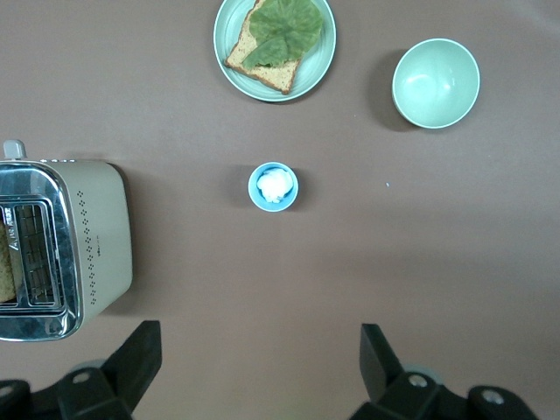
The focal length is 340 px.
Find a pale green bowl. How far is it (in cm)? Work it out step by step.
Pixel: (436, 79)
Opposite edges: (436, 38), (436, 128)
Apparent size = 128 - 38 = 90 px
True size ≈ 13.6 cm
Distance = focal length * true size / apparent size = 340 * 13.6 / 90 = 51.4 cm
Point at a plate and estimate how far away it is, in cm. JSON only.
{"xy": [232, 13], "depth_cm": 55.3}
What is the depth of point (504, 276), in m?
0.625
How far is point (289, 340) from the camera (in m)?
0.654
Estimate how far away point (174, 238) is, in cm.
62.7
